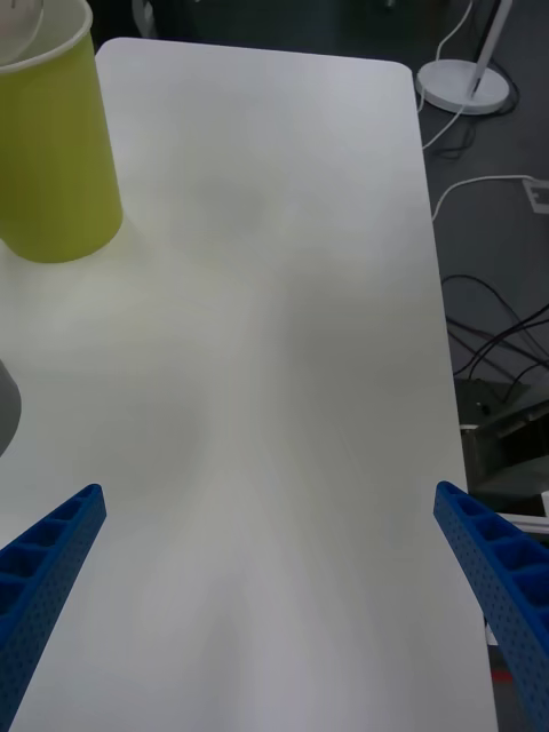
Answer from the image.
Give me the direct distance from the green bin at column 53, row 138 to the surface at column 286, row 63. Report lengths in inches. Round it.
~23in
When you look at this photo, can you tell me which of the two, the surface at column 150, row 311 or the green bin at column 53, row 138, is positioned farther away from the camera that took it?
The surface at column 150, row 311
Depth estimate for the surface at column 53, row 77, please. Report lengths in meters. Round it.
~0.38m
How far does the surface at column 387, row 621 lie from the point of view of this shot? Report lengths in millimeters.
~357mm
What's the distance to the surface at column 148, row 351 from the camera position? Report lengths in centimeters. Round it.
~49cm
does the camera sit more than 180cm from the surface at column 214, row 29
Yes
